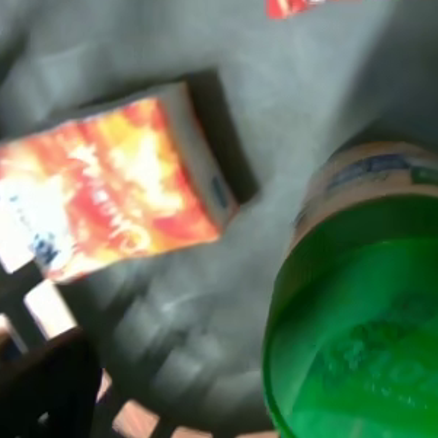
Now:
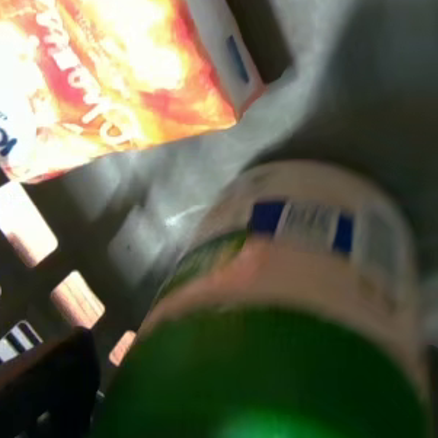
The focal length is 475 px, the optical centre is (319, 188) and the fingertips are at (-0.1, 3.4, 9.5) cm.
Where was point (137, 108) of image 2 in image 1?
[148, 229]
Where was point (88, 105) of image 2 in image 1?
[113, 227]
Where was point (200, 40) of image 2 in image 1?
[194, 184]
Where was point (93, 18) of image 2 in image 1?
[123, 172]
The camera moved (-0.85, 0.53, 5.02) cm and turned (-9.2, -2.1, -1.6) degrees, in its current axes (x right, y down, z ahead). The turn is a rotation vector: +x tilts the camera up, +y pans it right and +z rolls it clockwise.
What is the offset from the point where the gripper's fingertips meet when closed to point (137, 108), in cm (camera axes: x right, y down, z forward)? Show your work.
In image 1: (148, 229)
Lens distortion: small
Corrected for the turn = (148, 229) rotated by (9.2, 2.1, 1.6) degrees = (167, 148)
Parallax in y = 148 − 108 = 40 px
Pixels from centre = 148 − 188 = -40 px
Depth = (focal length × move down − pixels from centre × move ahead) ÷ parallax = (475 × 0.53 − (-40) × 5.02) ÷ 40 = (251.75 − (-200.8)) ÷ 40 = 452.55 ÷ 40 = 11.3 cm
Right of the camera = (x − centre x) × depth ÷ focal length = (137 − 319) × 11.3 ÷ 475 = -4.3 cm
Down from the camera = (y − centre y) × depth ÷ focal length = (108 − 188) × 11.3 ÷ 475 = -1.9 cm
From the fingertips = (right, down, depth) − fingertips = (-4.3, -1.9, 11.3) − (-0.1, 3.4, 9.5) = (-4.2, -5.3, 1.8) cm
If I closed now, would that point be between the fingertips? no
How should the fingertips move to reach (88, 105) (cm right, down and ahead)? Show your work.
In image 1: (113, 227)
Lens distortion: small
Corrected for the turn = (113, 227) rotated by (9.2, 2.1, 1.6) degrees = (133, 145)
Parallax in x = 133 − 88 = 45 px
Pixels from centre = 133 − 319 = -186 px
Depth = (focal length × move right − pixels from centre × move ahead) ÷ parallax = (475 × (-0.85) − (-186) × 5.02) ÷ 45 = (-403.75 − (-933.72)) ÷ 45 = 529.97 ÷ 45 = 11.8 cm
Right of the camera = (x − centre x) × depth ÷ focal length = (88 − 319) × 11.8 ÷ 475 = -5.7 cm
Down from the camera = (y − centre y) × depth ÷ focal length = (105 − 188) × 11.8 ÷ 475 = -2.1 cm
From the fingertips = (right, down, depth) − fingertips = (-5.7, -2.1, 11.8) − (-0.1, 3.4, 9.5) = (-5.6, -5.5, 2.3) cm
If I closed now, would that point be between the fingertips? no
